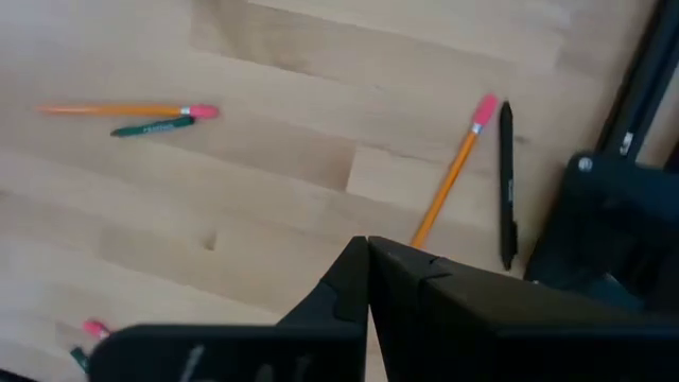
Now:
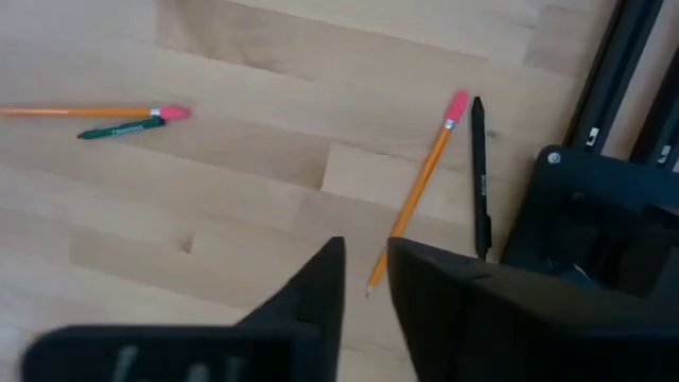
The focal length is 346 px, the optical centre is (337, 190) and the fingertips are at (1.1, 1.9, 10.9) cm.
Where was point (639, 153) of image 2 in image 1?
[674, 162]
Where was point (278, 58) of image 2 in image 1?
[307, 60]
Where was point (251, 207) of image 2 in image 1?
[275, 207]
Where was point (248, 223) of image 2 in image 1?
[271, 223]
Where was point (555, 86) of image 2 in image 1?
[587, 90]
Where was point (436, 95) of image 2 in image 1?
[464, 98]
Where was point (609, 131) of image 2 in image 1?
[644, 138]
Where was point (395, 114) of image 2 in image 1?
[422, 116]
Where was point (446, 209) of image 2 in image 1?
[471, 214]
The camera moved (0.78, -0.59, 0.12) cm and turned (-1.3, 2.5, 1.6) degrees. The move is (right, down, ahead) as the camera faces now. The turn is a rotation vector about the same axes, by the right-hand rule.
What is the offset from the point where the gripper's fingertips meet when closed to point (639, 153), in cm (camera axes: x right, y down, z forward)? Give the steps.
Match in image 1: (674, 162)
Lens distortion: small
Corrected for the turn = (674, 162) rotated by (1.3, -2.5, -1.6) degrees = (646, 147)
Disparity in x = 646 − 639 = 7 px, too small to triangulate
Estimated depth ≈ 25.6 cm
Right of the camera ≈ 22.7 cm
Down from the camera ≈ -2.8 cm
Offset = (right, down, depth) − fingertips = (22.7, -2.8, 25.6) − (1.1, 1.9, 10.9) = (21.6, -4.7, 14.7) cm
Would closing now pinch that exact spot? no
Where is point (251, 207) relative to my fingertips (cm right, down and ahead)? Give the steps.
Match in image 1: (275, 207)
Lens distortion: small
Corrected for the turn = (275, 207) rotated by (1.3, -2.5, -1.6) degrees = (260, 201)
Disparity in x = 260 − 251 = 9 px, too small to triangulate
Estimated depth ≈ 32.6 cm
Right of the camera = (x − centre x) × depth ÷ focal length = (251 − 337) × 32.6 ÷ 346 = -8.1 cm
Down from the camera = (y − centre y) × depth ÷ focal length = (207 − 190) × 32.6 ÷ 346 = 1.6 cm
Offset = (right, down, depth) − fingertips = (-8.1, 1.6, 32.6) − (1.1, 1.9, 10.9) = (-9.2, -0.3, 21.7) cm
Would closing now pinch that exact spot? no
